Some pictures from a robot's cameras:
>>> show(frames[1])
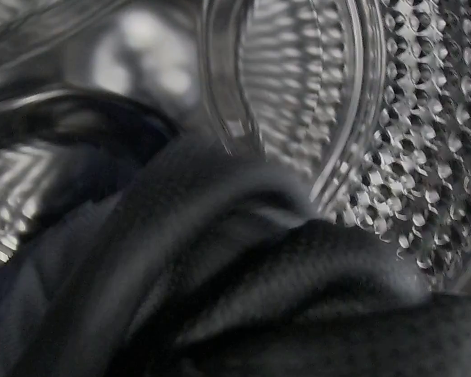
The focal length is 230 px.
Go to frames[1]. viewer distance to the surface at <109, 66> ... 15.5 cm
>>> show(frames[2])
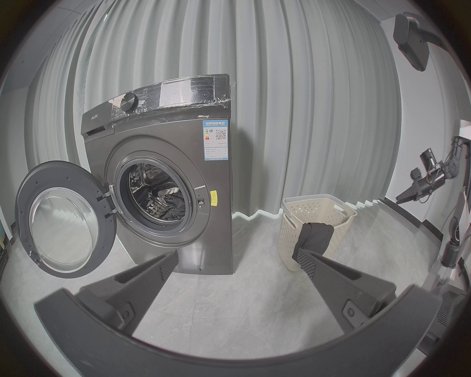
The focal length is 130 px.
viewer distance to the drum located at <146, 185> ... 70.0 cm
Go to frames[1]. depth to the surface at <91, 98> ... 15.8 cm
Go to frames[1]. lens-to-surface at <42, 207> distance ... 17.6 cm
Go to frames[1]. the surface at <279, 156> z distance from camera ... 26.6 cm
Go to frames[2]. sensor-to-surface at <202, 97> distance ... 27.7 cm
